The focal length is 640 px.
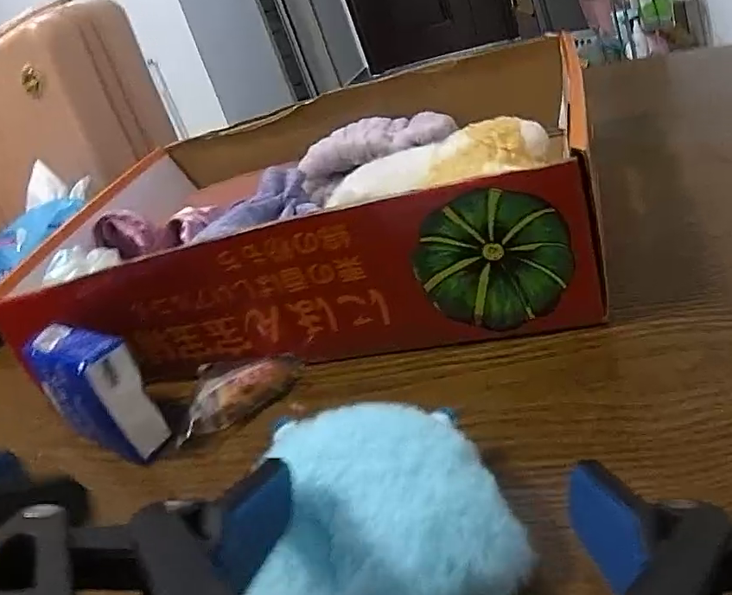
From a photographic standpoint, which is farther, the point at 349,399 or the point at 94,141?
the point at 94,141

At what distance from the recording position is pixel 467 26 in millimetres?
4482

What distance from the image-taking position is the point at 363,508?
0.15m

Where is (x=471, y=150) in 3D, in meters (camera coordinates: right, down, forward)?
(0.046, -0.066, 0.281)

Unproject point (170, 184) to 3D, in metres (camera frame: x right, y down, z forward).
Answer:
(-0.158, -0.091, 0.497)

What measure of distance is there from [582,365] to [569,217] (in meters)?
0.05

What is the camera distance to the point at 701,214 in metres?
0.28

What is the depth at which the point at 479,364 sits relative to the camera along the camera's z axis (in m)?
0.24

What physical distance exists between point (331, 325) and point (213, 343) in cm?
6.2

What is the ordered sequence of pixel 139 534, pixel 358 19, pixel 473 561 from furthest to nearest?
pixel 358 19
pixel 473 561
pixel 139 534

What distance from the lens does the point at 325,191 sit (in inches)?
16.14

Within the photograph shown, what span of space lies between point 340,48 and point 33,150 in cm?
421.4

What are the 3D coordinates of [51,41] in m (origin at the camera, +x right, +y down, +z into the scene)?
(-0.305, -0.243, 0.528)

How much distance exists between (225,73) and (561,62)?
9.306 feet

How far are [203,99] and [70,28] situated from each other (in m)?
2.43

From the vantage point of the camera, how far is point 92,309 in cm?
29.6

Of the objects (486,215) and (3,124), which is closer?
(486,215)

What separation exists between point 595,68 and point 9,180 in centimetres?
60.1

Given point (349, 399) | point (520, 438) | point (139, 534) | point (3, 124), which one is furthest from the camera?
point (3, 124)

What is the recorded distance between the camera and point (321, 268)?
0.25 m

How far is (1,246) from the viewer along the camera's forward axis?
0.52m

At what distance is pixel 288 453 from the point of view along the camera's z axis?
17.9cm
